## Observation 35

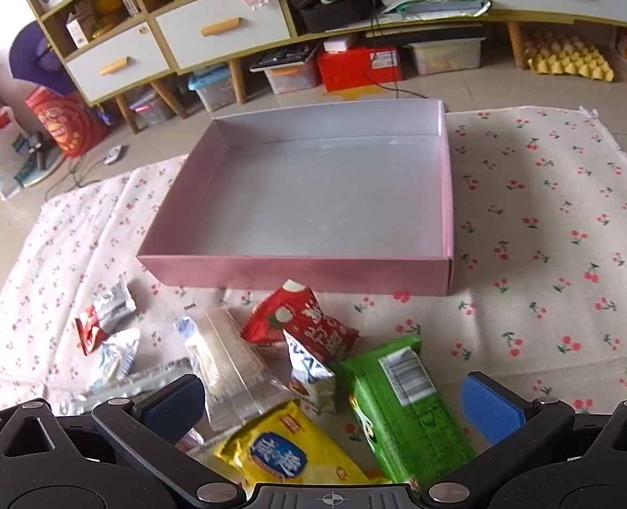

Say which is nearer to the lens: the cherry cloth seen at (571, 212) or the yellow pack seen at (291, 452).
yellow pack
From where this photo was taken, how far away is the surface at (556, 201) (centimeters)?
29.7
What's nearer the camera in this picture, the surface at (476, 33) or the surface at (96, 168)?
surface at (476, 33)
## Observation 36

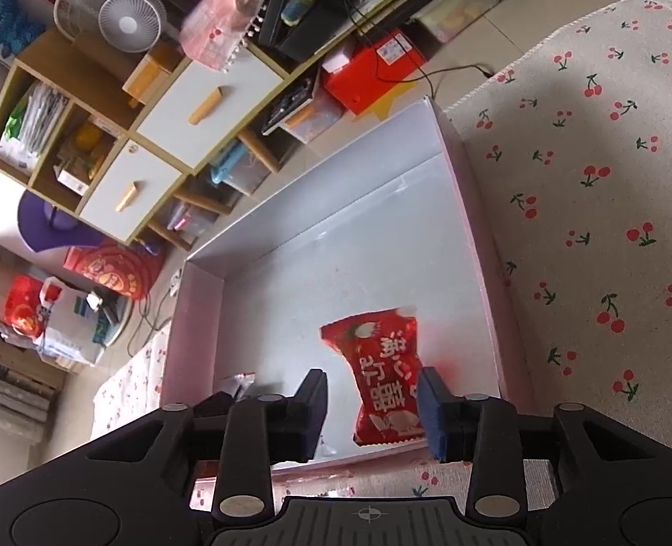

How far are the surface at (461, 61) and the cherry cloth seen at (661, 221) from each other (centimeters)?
82.5
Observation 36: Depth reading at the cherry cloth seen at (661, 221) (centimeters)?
15.6
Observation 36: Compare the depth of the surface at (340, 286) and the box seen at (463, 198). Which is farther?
surface at (340, 286)
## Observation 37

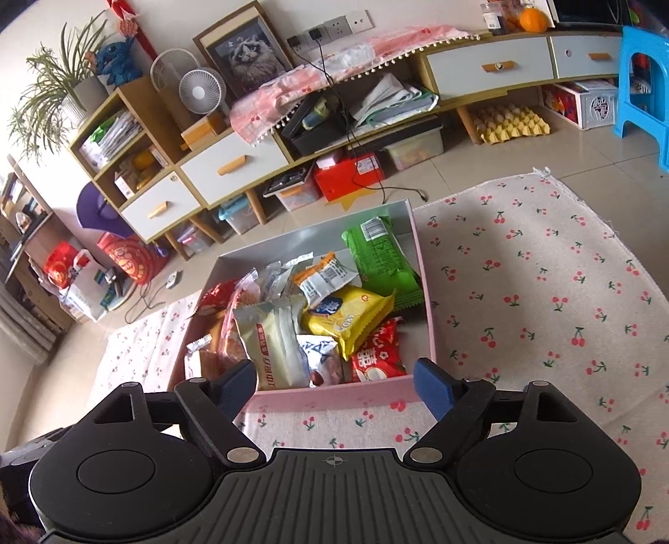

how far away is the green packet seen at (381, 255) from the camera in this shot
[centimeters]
27.1
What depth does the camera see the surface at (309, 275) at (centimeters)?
29.2
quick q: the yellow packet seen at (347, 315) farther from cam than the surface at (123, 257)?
No.
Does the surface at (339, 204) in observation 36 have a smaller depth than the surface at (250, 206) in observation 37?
Yes.
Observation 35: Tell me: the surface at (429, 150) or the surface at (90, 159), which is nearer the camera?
surface at (429, 150)
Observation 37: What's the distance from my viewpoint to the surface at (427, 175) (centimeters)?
97.2
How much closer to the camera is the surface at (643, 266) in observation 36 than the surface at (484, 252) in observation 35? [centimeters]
13.0
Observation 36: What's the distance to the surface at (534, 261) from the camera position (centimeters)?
19.9
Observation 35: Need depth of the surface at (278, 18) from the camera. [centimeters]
94.3
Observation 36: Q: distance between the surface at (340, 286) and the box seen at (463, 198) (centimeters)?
12.0
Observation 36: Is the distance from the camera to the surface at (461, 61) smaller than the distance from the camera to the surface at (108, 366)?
Yes.
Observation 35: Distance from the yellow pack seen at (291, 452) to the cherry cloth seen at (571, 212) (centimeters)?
28.9
